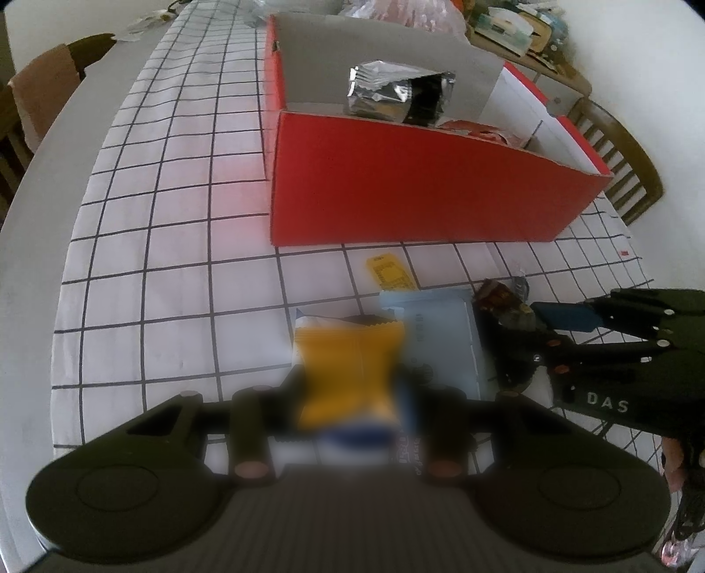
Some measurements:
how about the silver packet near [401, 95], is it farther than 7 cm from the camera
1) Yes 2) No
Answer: 1
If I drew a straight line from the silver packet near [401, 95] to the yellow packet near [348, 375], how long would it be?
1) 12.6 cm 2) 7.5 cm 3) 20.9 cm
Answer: 1
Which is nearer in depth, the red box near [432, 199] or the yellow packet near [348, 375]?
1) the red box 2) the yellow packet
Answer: 2
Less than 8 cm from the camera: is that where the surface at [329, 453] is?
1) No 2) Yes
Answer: 1
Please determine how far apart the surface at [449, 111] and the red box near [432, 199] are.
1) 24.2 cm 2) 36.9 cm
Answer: 1
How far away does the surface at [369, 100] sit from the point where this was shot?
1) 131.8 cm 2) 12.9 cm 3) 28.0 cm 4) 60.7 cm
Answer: 2
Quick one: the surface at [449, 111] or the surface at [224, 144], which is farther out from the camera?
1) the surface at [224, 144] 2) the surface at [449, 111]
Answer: 2
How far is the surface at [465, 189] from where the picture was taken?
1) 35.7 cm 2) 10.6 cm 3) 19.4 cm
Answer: 3
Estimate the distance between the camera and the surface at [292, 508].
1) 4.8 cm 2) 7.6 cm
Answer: 1
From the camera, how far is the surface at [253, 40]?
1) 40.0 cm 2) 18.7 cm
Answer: 1
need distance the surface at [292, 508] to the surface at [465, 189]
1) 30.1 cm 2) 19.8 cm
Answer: 2
